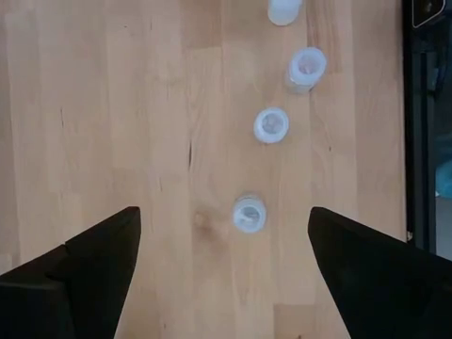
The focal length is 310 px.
The arm's lateral step to align the jaws with the vial at (307, 67) is 9.3 cm right.
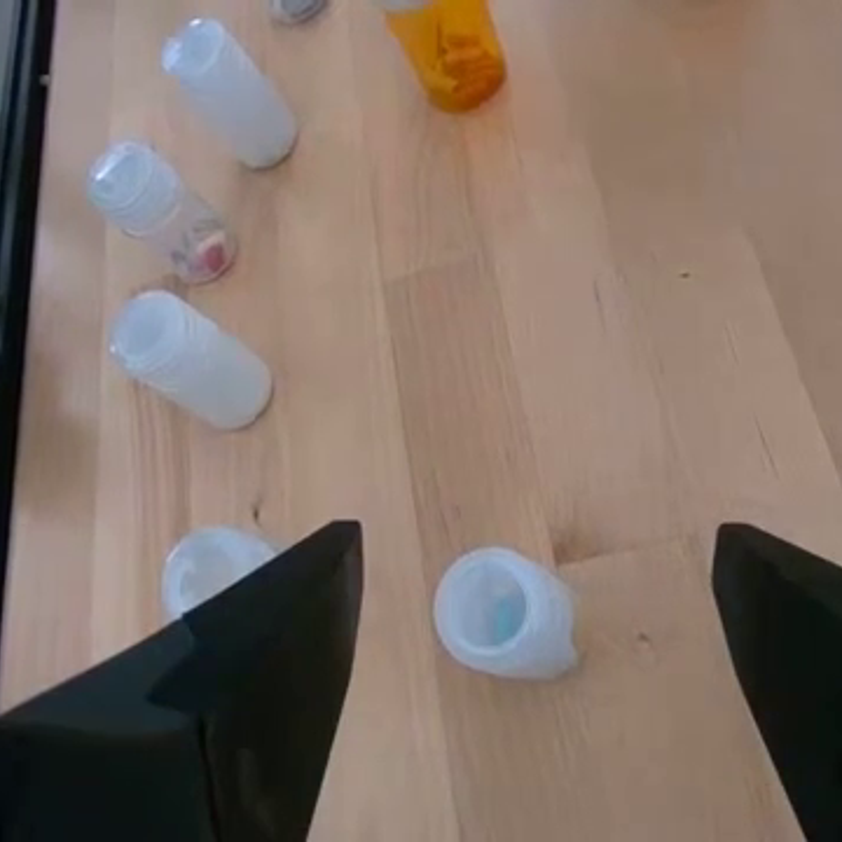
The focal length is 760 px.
The arm's lateral step to align the jaws with the small pale bottle at (237, 104) is 11.5 cm left.
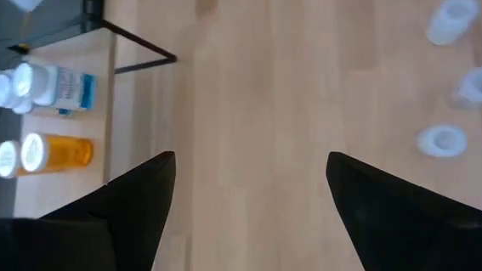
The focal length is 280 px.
The arm's lateral step to align the jaws with the bottle at (51, 152) is 20.8 cm left.
